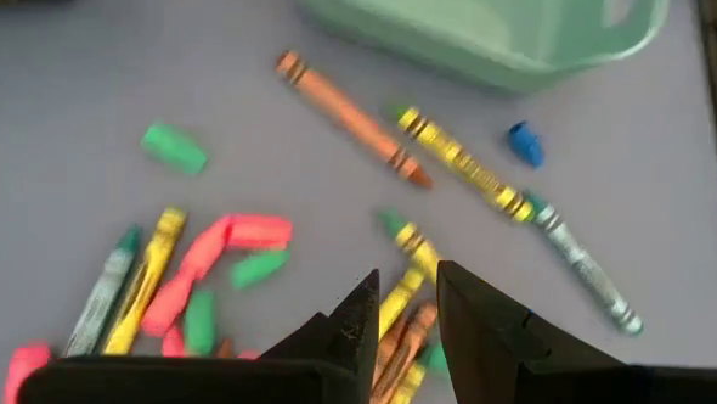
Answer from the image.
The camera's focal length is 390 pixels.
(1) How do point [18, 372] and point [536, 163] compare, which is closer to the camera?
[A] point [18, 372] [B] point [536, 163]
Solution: [A] point [18, 372]
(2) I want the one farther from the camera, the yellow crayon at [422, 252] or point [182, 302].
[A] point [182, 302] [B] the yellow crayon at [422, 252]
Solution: [B] the yellow crayon at [422, 252]
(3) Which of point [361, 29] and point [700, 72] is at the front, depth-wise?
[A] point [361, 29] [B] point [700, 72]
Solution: [A] point [361, 29]
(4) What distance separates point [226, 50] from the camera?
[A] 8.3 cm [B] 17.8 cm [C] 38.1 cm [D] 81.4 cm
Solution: [B] 17.8 cm
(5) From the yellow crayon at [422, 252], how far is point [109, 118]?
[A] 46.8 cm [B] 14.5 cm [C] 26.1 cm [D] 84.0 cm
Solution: [B] 14.5 cm
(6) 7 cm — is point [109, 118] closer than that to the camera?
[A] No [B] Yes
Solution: [A] No
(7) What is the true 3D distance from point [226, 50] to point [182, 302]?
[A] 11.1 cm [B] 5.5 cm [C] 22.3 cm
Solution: [A] 11.1 cm
